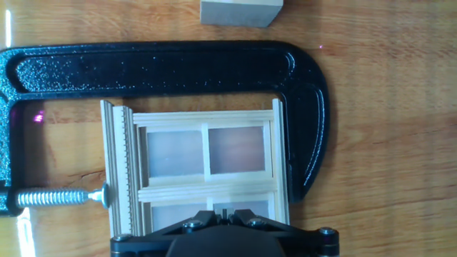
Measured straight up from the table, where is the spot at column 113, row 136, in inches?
Its height is 0.8 in.
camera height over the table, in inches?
The camera is at 11.4 in.
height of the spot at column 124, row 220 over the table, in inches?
It's 0.8 in up.
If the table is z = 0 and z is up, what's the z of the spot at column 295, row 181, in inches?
It's 1.1 in up.
